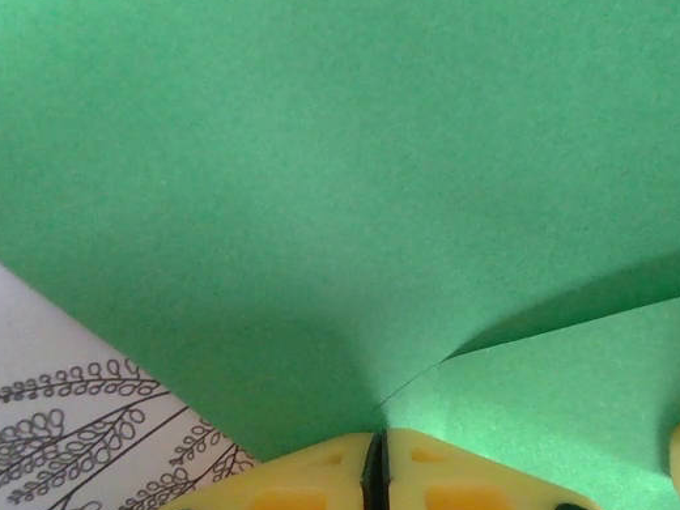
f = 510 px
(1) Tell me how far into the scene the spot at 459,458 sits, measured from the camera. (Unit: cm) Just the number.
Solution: 7.5
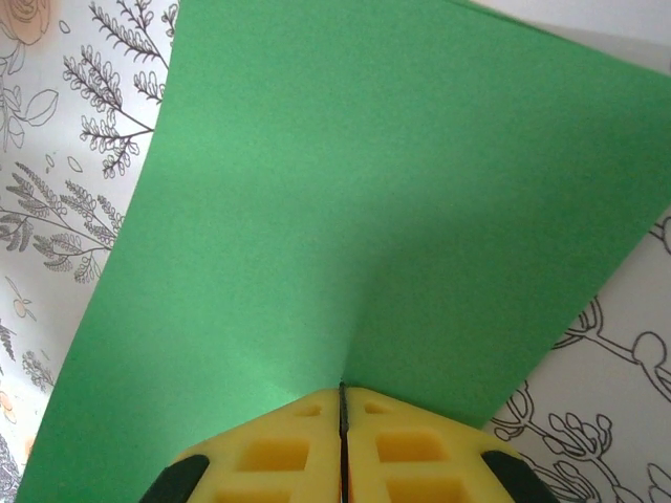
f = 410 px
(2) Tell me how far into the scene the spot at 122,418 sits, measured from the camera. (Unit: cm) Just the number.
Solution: 13.8
